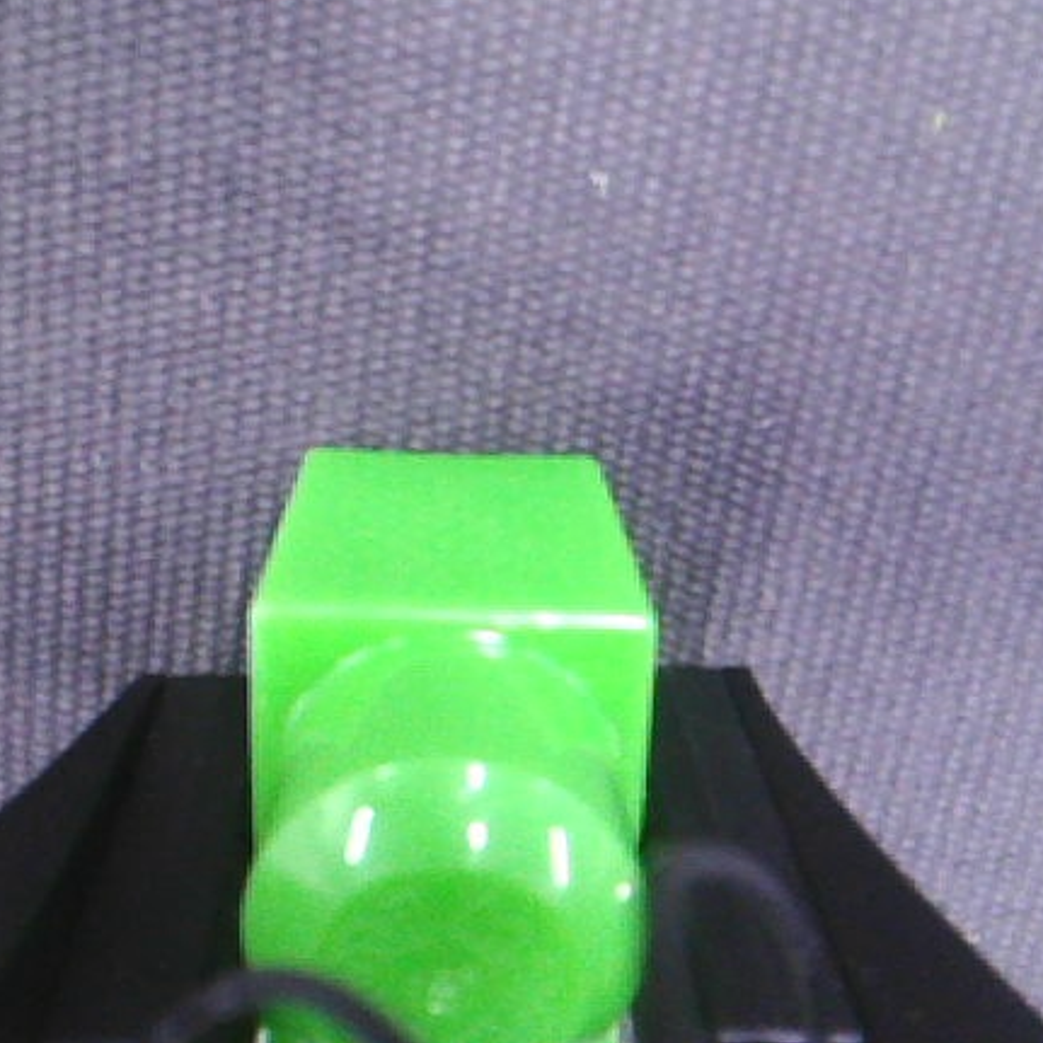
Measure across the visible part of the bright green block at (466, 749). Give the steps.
Physical span ≈ 2.9 cm
Endpoints: (253, 743), (645, 755)
Span in the image = √((645 − 253)² + (755 − 743)²) = 392 px
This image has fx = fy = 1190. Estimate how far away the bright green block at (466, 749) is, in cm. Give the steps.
Distance from the camera = focal length × physical span / span in the image = 1190 × 2.9 / 392 = 8.8 cm
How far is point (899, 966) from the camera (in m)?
0.07
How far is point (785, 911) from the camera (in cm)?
7.5
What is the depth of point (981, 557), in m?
0.12
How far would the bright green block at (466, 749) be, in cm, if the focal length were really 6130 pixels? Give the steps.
Distance from the camera = focal length × physical span / span in the image = 6130 × 2.9 / 392 = 45.3 cm
